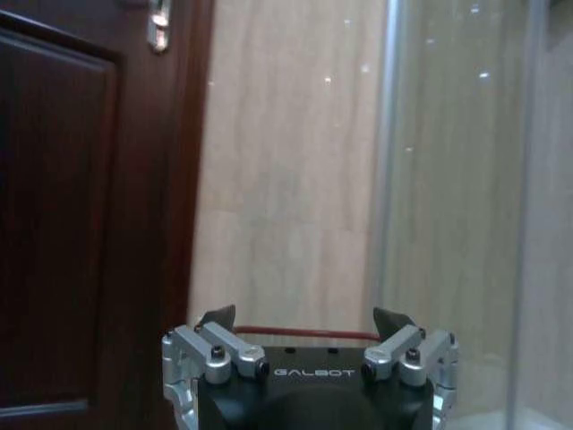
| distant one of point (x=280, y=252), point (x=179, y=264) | point (x=280, y=252) |
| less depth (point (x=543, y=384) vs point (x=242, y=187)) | point (x=242, y=187) |
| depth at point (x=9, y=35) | 24 in |
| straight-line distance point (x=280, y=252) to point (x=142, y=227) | 14 in |
